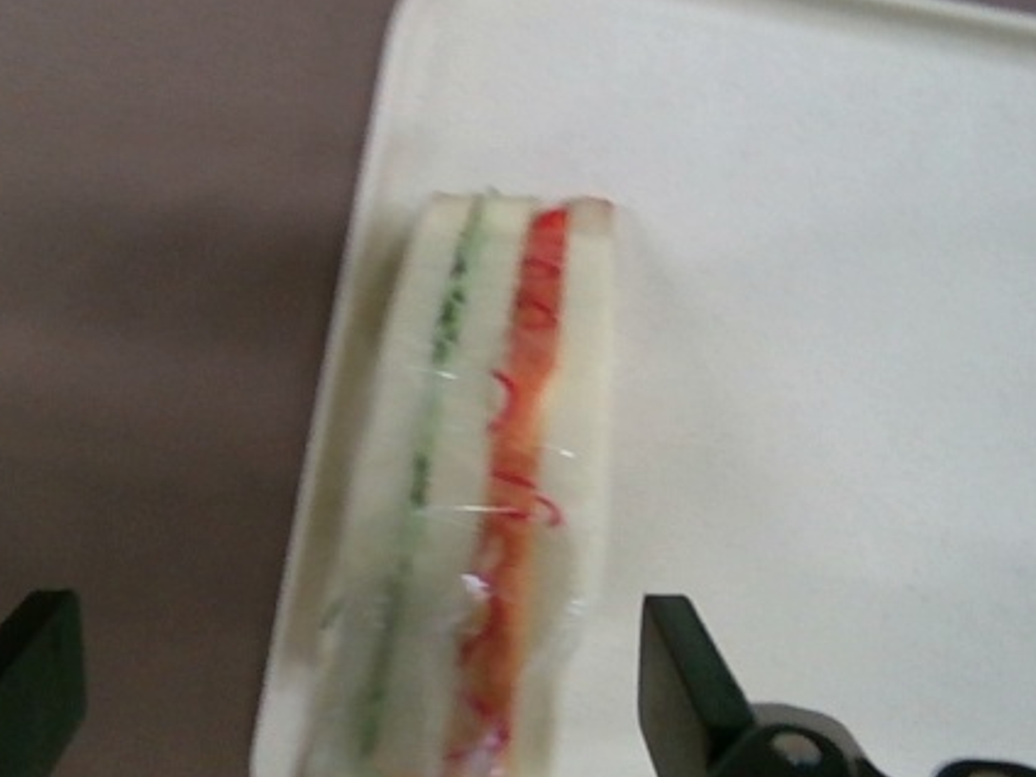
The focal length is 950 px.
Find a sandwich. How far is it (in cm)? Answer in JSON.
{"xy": [470, 524], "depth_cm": 18.2}
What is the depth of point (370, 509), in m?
0.190
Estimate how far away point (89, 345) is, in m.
0.265
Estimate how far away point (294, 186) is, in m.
0.250
